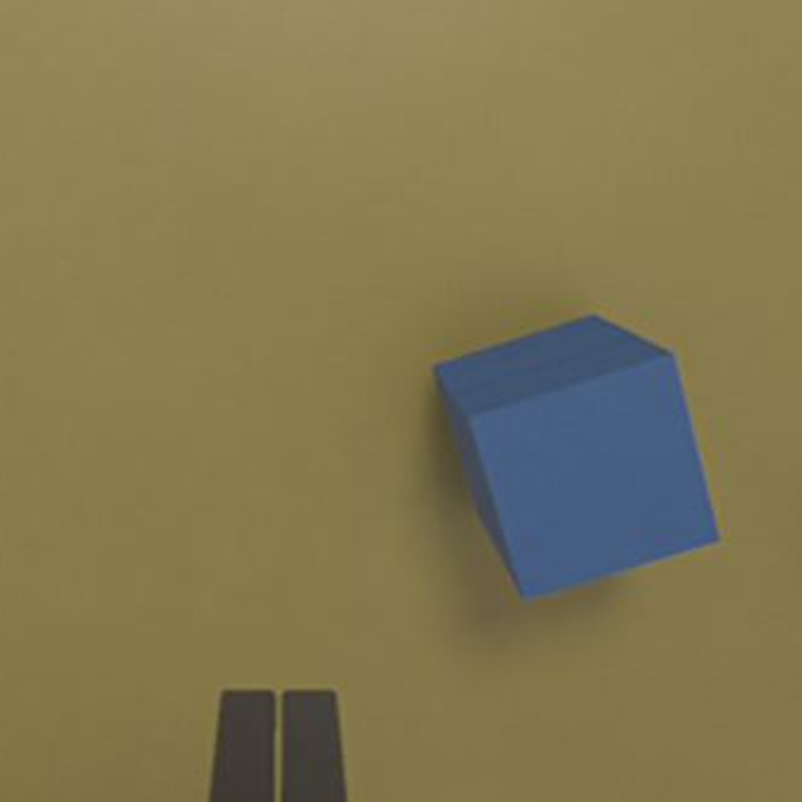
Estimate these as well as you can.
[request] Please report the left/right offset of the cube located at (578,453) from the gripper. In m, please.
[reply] 0.052 metres to the right.
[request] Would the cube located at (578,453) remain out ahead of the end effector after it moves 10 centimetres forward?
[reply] Nope.
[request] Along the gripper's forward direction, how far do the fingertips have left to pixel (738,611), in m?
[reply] About 0.086 metres.
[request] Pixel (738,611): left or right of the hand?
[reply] Right.
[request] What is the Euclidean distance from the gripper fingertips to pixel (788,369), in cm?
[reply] About 14.2 centimetres.
